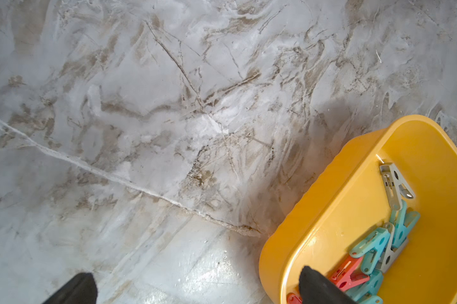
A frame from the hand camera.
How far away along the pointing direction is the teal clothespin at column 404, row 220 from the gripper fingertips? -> 151 millimetres
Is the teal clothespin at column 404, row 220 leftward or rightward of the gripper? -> right
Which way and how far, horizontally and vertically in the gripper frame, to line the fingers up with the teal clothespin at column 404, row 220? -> right by 266 millimetres, down by 103 millimetres
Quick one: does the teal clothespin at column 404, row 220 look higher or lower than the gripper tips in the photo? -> higher
